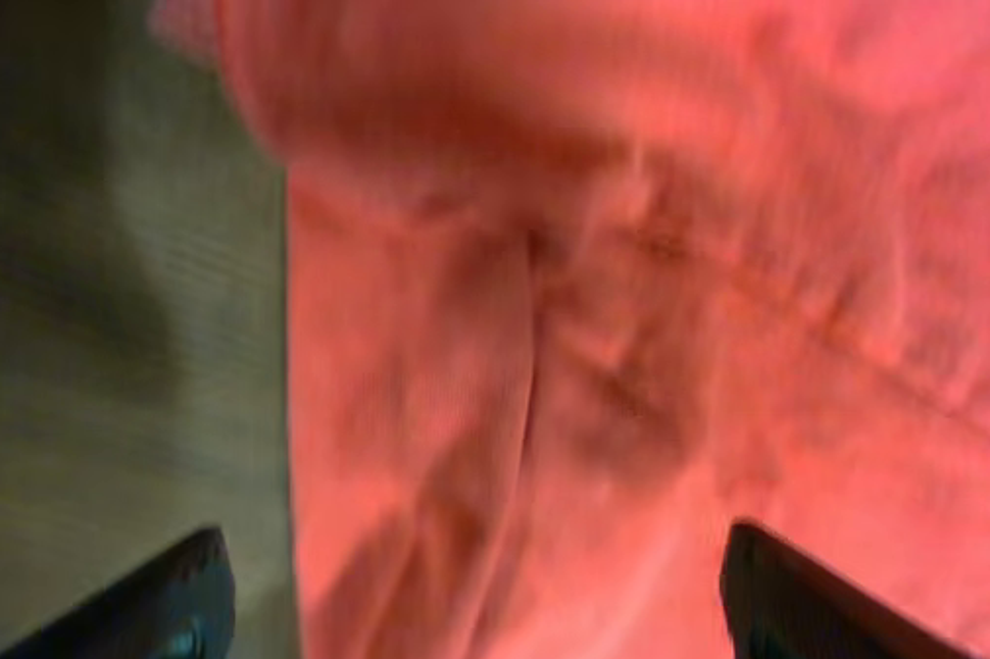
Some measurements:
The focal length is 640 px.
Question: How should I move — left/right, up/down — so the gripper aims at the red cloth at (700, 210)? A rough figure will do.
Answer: Right by 4 centimetres, then up by 4 centimetres.

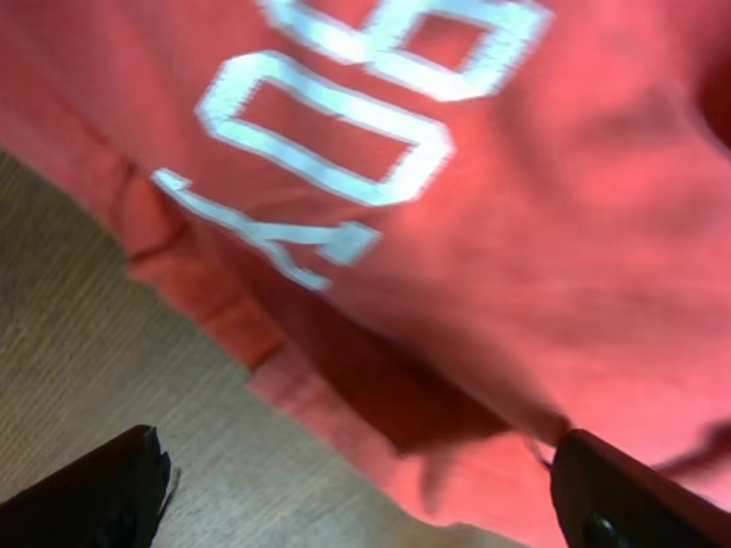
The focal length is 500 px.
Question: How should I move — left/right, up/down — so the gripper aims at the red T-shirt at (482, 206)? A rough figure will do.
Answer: Right by 2 centimetres, then up by 4 centimetres.

